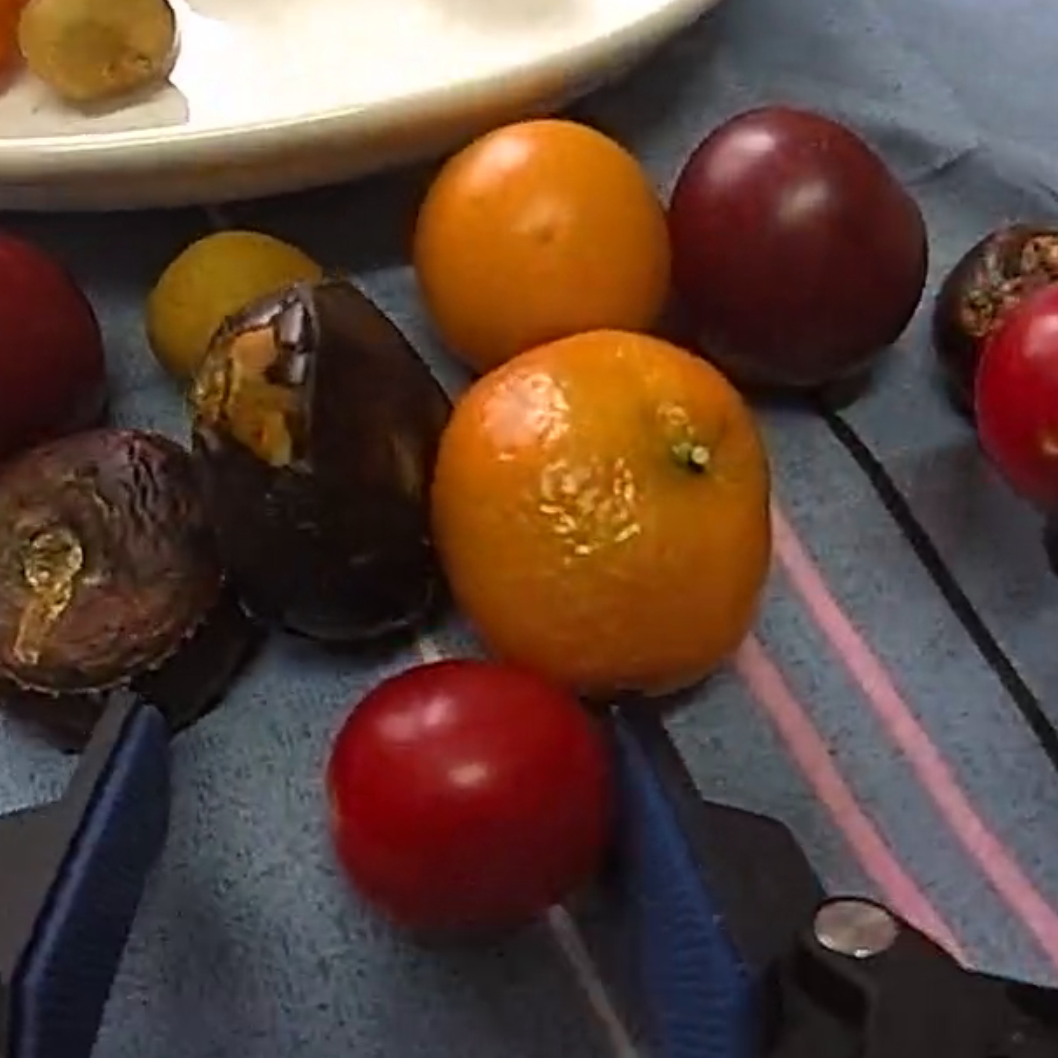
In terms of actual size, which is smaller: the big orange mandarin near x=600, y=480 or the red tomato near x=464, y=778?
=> the red tomato
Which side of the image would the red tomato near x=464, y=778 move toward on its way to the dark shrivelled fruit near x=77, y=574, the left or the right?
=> left
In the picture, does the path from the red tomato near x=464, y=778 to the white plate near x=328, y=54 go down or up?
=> up
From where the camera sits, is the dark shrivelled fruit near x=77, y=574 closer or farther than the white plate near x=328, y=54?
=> closer
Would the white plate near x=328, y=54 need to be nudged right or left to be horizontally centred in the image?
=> right
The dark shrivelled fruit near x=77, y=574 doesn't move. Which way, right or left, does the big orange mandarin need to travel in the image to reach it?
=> left
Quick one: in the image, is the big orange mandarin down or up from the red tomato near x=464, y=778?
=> up
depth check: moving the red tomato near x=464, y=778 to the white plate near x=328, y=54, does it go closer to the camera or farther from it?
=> farther
